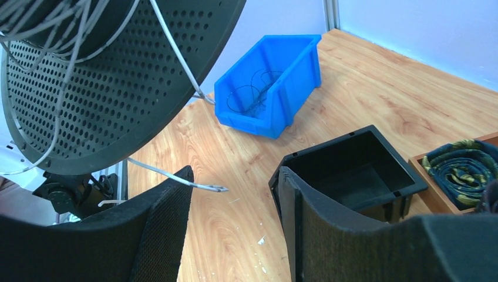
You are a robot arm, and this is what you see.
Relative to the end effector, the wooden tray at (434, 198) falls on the right.
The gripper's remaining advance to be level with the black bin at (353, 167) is 6.1in.
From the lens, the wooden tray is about 12.5in away.
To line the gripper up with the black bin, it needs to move 7.2in to the right.
